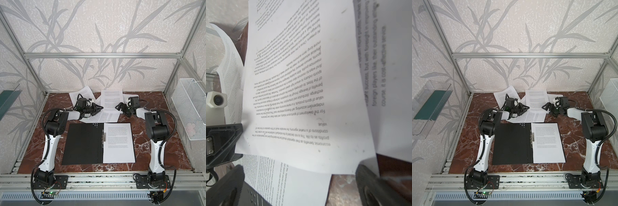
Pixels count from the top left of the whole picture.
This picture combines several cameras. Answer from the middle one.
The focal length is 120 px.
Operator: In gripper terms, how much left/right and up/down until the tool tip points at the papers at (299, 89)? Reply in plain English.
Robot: Needs 0 cm right and 4 cm up to point at the papers at (299, 89).
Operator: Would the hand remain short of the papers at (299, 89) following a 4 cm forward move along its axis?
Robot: Yes
